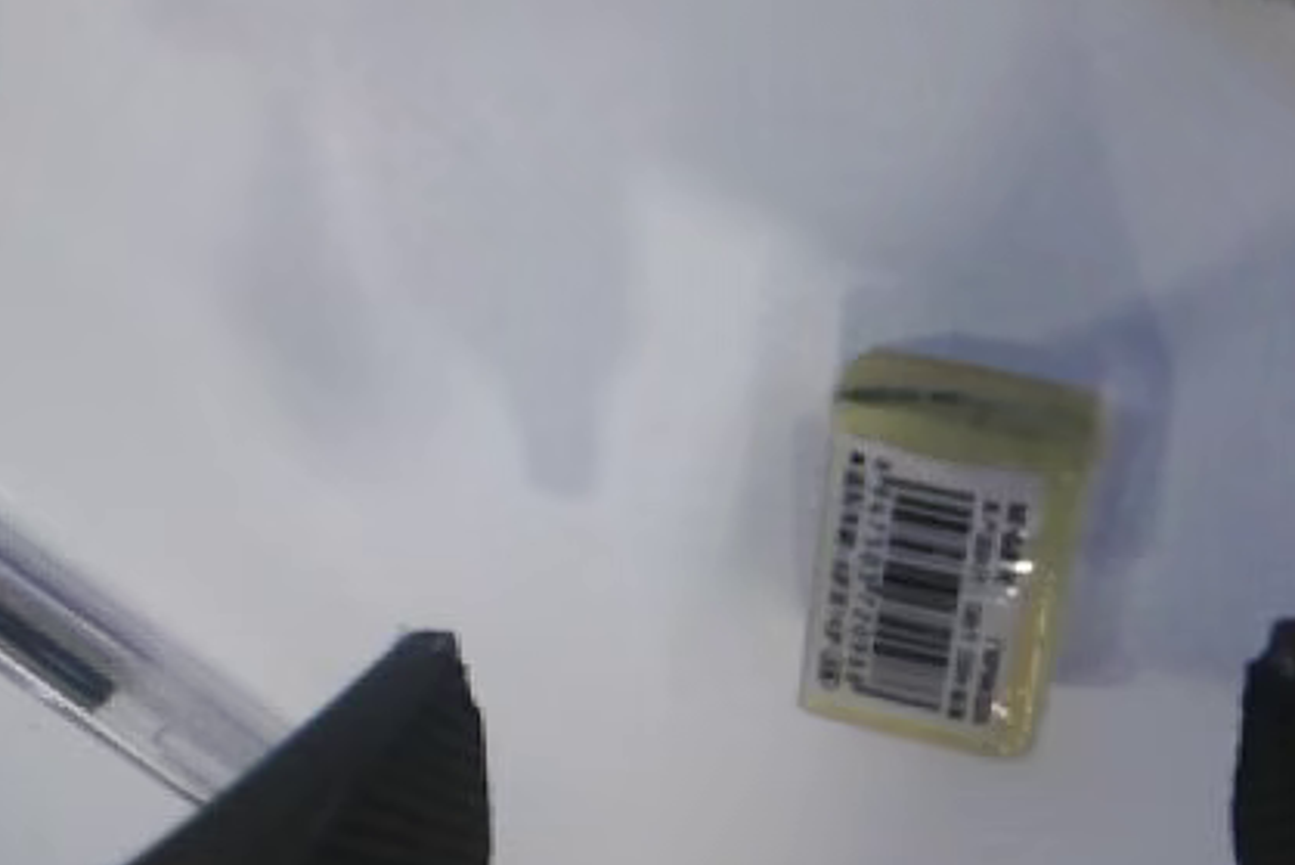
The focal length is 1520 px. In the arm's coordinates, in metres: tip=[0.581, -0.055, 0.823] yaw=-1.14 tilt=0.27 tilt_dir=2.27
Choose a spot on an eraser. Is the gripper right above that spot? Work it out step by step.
Eraser: at (949, 553)
Going straight down, the gripper lands at: (883, 582)
Offset right in the image ~ 0.005 m
Offset up in the image ~ 0.004 m
Image right, in the arm's axes = (cos(yaw), sin(yaw)) = (cos(-1.14), sin(-1.14)) = (0.418, -0.909)
Image up, in the arm's axes = (-sin(yaw), cos(yaw)) = (0.909, 0.418)
Move = offset right * image right + offset up * image up = 0.005 * (0.418, -0.909) + 0.004 * (0.909, 0.418) = (0.006, -0.003) m
New position = tip + move = (0.581, -0.055) + (0.006, -0.003) = (0.587, -0.058) m
Distance to move = sqrt(0.006**2 + (-0.003)**2) = 0.007 m
Lined up (within 0.02 m)? 0.007 < 0.02, so yes
